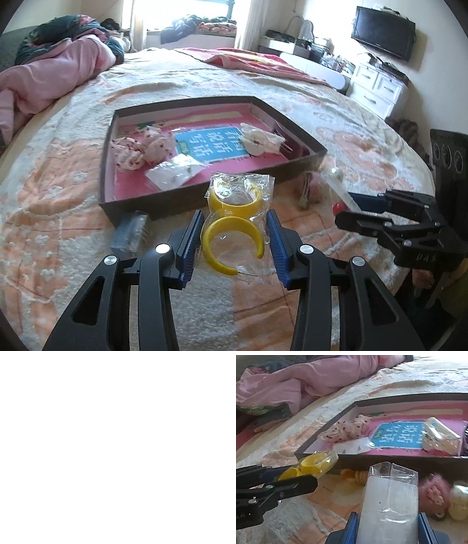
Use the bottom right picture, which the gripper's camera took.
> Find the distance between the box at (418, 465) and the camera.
179 mm
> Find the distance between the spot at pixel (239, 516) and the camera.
109 mm
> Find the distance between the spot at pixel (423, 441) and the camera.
243 mm
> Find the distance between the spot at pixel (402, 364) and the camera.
1030 mm
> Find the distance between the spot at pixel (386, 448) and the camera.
273 mm
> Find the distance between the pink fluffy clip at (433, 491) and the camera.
140 mm
